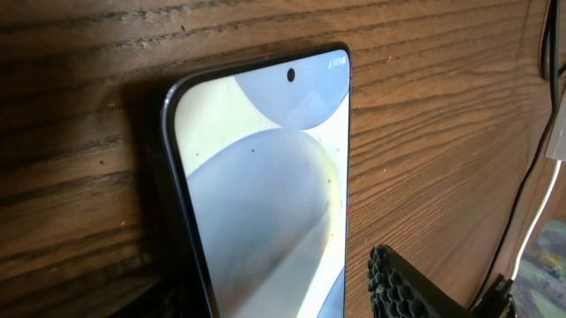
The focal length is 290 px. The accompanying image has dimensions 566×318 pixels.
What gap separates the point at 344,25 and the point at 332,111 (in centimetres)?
3.4

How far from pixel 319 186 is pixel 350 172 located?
0.116 ft

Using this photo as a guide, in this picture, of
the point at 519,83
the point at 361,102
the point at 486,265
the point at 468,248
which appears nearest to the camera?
the point at 361,102

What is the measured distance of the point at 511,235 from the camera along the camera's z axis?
429 millimetres

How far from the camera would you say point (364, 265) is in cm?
16.8

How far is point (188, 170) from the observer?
67 millimetres

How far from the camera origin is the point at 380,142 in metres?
0.14

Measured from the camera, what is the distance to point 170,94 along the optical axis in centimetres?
6.1

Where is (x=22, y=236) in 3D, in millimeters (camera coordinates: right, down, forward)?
(-58, 17, 63)

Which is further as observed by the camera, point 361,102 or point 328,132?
point 361,102

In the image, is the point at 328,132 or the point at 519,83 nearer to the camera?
the point at 328,132

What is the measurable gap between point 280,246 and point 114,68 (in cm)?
6.9

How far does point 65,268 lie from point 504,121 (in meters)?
0.32

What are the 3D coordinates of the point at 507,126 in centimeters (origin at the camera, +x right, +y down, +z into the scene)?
(20.6, -3.0, 26.2)

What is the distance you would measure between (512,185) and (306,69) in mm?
380

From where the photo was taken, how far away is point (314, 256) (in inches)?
4.32

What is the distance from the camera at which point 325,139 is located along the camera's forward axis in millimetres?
97

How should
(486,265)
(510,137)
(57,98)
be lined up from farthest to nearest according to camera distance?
(486,265)
(510,137)
(57,98)

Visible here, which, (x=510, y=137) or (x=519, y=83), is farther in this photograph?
(x=510, y=137)

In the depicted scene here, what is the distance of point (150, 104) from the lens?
6.8 cm

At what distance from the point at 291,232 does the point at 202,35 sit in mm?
66

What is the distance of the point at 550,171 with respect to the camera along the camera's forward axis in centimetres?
47.3

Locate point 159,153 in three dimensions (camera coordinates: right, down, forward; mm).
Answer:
(-29, -1, 66)
